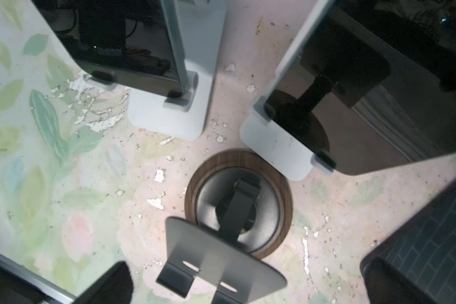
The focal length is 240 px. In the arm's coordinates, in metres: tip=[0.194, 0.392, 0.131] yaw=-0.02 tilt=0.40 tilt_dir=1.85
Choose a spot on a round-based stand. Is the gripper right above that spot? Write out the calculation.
Round-based stand: at (233, 164)
Spot straight below the gripper: (258, 192)
Error right in the image ≈ -0.020 m
Error up in the image ≈ 0.017 m
Image right, in the arm's axes = (cos(yaw), sin(yaw)) = (cos(-0.02), sin(-0.02)) = (1.000, -0.020)
Image up, in the arm's axes = (-sin(yaw), cos(yaw)) = (0.020, 1.000)
Move = error right · image right + error up · image up = -0.020 · (1.000, -0.020) + 0.017 · (0.020, 1.000) = (-0.020, 0.017) m
Target = tip + move = (0.194, 0.392) + (-0.020, 0.017) = (0.174, 0.409) m
Length of the move = √((-0.020)² + 0.017²) = 0.026 m
Lined up (within 0.02 m)? 0.026 ≥ 0.02, so no
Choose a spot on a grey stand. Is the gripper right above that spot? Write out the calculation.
Grey stand: at (205, 255)
Spot straight below the gripper: (258, 192)
Error right in the image ≈ -0.028 m
Error up in the image ≈ -0.021 m
Image right, in the arm's axes = (cos(yaw), sin(yaw)) = (cos(-0.02), sin(-0.02)) = (1.000, -0.020)
Image up, in the arm's axes = (-sin(yaw), cos(yaw)) = (0.020, 1.000)
Move = error right · image right + error up · image up = -0.028 · (1.000, -0.020) + (-0.021) · (0.020, 1.000) = (-0.028, -0.020) m
Target = tip + move = (0.194, 0.392) + (-0.028, -0.020) = (0.166, 0.372) m
Length of the move = √((-0.028)² + (-0.020)²) = 0.034 m
Lined up (within 0.02 m)? 0.034 ≥ 0.02, so no
